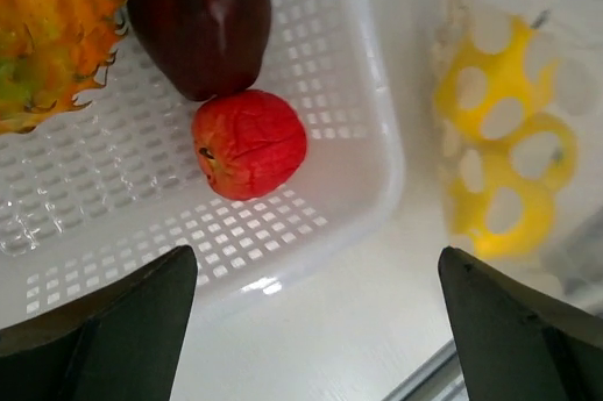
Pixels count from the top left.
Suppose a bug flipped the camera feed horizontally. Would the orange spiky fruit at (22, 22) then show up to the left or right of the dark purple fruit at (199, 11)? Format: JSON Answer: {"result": "right"}
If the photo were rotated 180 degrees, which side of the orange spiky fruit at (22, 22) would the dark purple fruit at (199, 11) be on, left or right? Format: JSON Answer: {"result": "left"}
